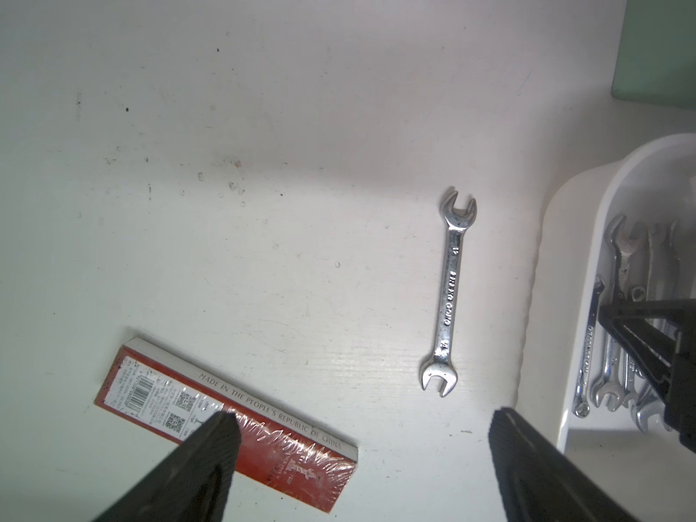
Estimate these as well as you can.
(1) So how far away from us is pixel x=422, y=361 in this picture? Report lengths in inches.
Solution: 9.2
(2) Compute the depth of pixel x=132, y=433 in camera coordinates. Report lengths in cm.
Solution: 24.3
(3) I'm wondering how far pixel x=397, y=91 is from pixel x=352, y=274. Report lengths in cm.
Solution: 12.9
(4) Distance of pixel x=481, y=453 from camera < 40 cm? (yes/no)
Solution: yes
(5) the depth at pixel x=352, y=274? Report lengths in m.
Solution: 0.224
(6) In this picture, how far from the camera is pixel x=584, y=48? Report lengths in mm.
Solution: 198
